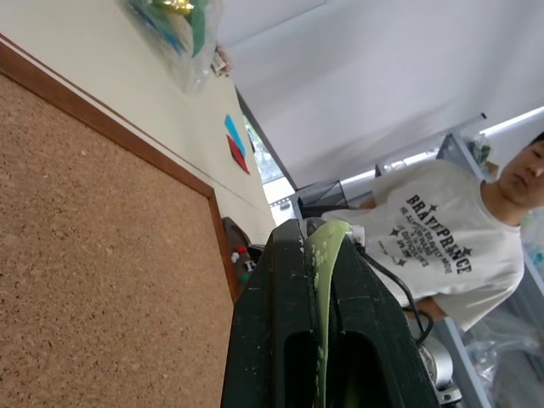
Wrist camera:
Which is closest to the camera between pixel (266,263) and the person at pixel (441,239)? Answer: Pixel (266,263)
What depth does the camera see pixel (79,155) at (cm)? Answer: 18.8 cm
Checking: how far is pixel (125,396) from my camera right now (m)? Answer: 0.160 m
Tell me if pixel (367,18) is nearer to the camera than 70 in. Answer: Yes
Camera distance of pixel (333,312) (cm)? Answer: 6.3 cm
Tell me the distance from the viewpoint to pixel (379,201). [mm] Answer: 1124 mm
